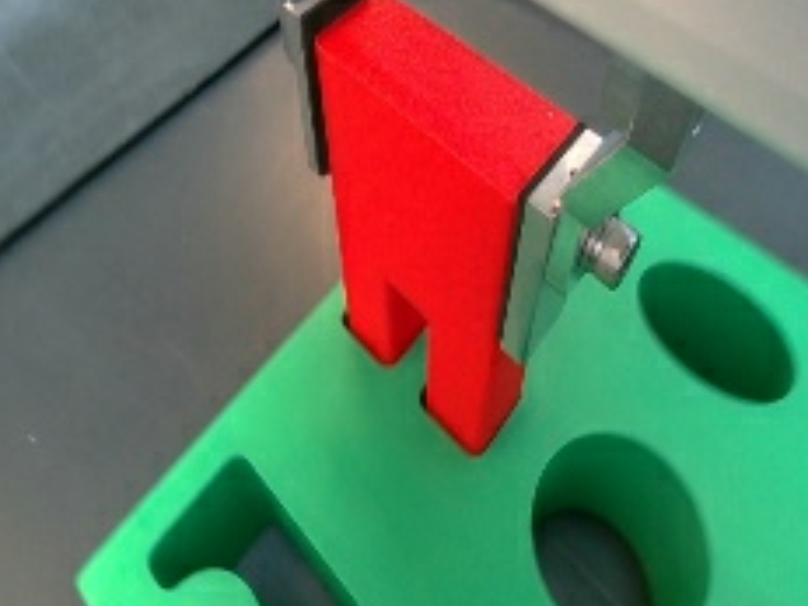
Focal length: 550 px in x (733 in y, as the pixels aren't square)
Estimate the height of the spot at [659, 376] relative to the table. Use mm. 50 mm
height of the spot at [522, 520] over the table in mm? 50 mm
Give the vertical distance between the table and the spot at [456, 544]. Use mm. 50 mm
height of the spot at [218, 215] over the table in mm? 0 mm
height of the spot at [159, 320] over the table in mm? 0 mm
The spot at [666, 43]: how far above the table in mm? 171 mm
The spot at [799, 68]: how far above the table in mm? 175 mm
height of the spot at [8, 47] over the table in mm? 47 mm
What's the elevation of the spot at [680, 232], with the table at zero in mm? 51 mm
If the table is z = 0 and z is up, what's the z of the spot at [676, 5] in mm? 174 mm
